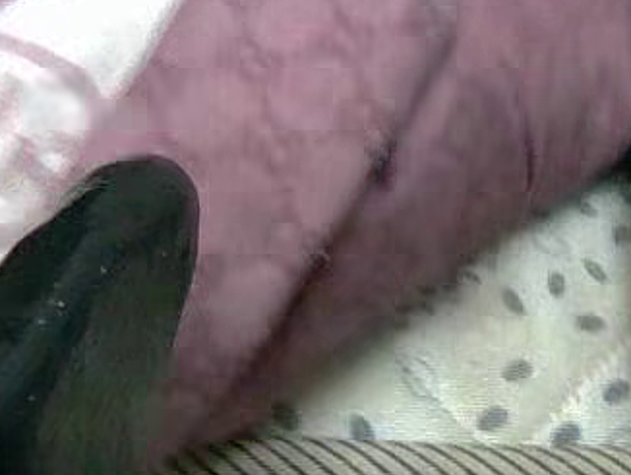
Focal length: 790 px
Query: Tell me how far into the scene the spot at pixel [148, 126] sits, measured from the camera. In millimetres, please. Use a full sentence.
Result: The estimated depth of the spot at pixel [148, 126] from the camera is 126 mm.
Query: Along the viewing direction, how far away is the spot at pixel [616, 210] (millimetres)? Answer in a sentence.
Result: The distance between the camera and the spot at pixel [616, 210] comes out to 217 mm.
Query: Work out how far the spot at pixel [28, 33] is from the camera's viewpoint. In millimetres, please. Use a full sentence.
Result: The range from the camera to the spot at pixel [28, 33] is 145 mm.
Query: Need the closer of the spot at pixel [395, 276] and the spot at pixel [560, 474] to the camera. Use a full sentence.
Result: Comparing the spot at pixel [395, 276] and the spot at pixel [560, 474], the smaller distance from the camera belongs to the spot at pixel [395, 276].
